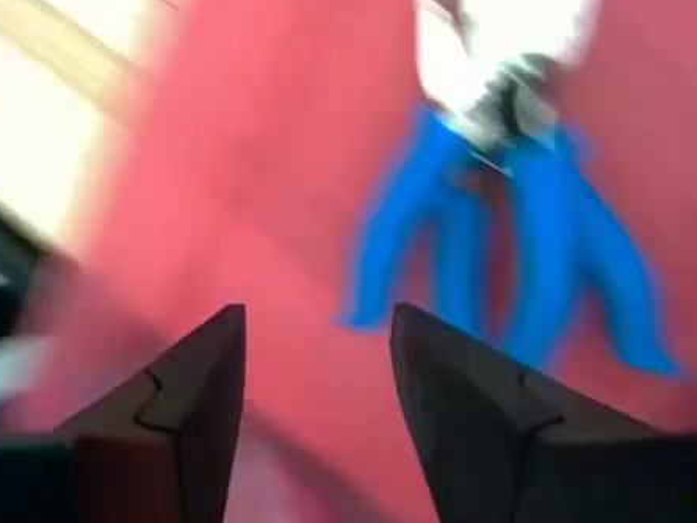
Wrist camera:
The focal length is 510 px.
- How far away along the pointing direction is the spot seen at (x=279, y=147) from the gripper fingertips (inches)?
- 3.7 inches
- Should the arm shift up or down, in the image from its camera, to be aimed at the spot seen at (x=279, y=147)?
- up
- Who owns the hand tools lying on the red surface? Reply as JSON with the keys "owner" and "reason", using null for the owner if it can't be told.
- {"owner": null, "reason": "The photo doesn't show who the tools belong to."}
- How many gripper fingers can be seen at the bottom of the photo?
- Two fingers
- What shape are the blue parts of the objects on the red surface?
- They are long, narrow and slightly curved.
